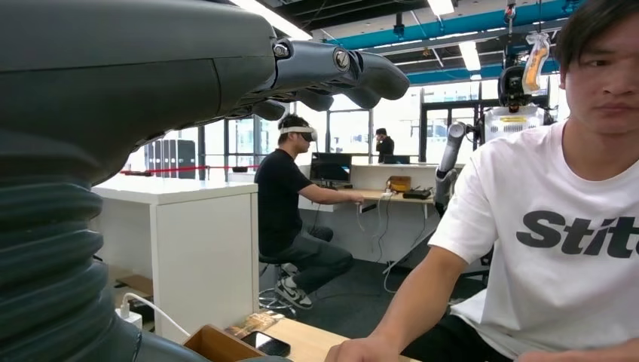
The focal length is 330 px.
[request] Next, the distance between the spot at (484, 239) and the spot at (268, 176). Answer in millimeters. Return JSON.
[reply] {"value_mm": 1346}
[request] Which is the far one, the spot at (268, 176) or the spot at (484, 239)? Return JSON.
[reply] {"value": "spot at (268, 176)"}
[request] Based on this photo, what's the distance between the spot at (616, 173) and the spot at (590, 167), in millimeters? Return JSON.
[reply] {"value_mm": 38}
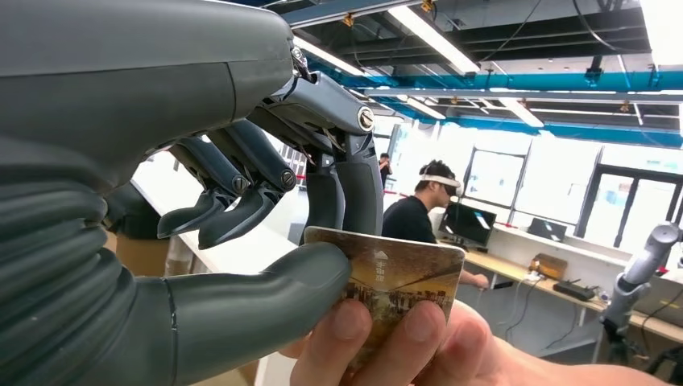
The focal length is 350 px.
[request] Next, the distance between the spot at (119, 226) and the spot at (122, 250). Answer in millimeters. Return JSON.
[reply] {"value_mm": 65}
